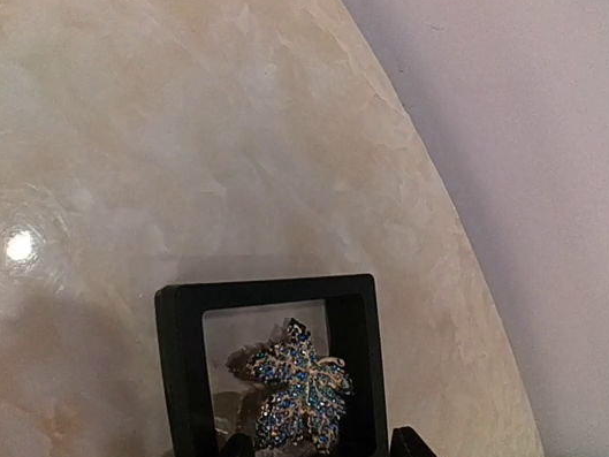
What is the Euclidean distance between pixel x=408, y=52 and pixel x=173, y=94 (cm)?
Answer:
Approximately 13.8 centimeters.
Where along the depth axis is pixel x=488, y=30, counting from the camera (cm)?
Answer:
I'd estimate 16.3 centimeters.
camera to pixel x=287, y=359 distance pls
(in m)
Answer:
The depth is 0.112 meters.
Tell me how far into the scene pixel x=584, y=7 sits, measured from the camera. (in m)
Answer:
Roughly 0.127 meters.
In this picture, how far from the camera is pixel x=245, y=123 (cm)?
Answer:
Close to 13.4 centimeters.
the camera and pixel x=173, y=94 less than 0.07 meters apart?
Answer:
No.
